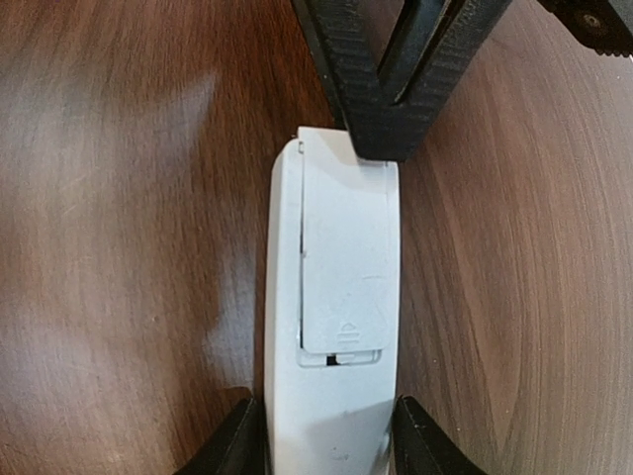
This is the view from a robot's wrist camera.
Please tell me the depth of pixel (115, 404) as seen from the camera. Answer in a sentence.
From where the picture was taken, pixel (115, 404) is about 8.1 centimetres away.
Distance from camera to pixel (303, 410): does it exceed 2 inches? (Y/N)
Y
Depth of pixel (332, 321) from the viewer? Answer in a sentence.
Pixel (332, 321) has a depth from the camera of 8.3 centimetres.
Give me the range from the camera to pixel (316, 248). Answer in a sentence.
The depth of pixel (316, 248) is 8.4 centimetres.
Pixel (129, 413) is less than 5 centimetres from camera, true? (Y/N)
N
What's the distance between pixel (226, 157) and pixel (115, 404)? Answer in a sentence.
The Euclidean distance from pixel (226, 157) to pixel (115, 404) measures 8.6 centimetres.
